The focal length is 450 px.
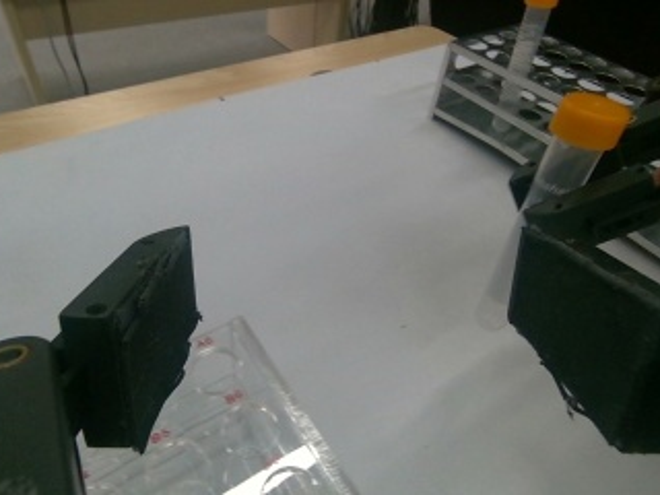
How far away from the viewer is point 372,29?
1479mm

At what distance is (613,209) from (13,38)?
1.597 meters

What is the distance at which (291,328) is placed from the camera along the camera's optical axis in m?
0.252

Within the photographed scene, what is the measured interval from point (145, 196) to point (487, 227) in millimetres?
248

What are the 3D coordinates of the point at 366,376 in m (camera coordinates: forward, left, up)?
(0.237, -0.019, -0.068)

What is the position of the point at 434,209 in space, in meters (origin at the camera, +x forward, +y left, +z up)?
(0.339, -0.077, 0.028)

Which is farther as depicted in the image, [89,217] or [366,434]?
[89,217]

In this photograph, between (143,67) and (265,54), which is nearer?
(143,67)

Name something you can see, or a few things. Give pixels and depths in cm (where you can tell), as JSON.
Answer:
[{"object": "clear plastic rack", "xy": [252, 411]}, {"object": "metal rack", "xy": [531, 87], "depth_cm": 34.6}]

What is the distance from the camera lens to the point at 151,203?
310 mm

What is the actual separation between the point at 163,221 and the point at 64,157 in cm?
11.1

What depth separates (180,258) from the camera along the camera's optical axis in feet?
0.279

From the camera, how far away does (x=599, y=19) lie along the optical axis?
991 mm

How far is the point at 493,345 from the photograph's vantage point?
0.260m

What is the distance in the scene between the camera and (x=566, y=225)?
0.537 ft

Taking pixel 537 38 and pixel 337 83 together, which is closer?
pixel 537 38

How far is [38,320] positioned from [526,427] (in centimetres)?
26.2

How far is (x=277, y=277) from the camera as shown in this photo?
0.277 meters
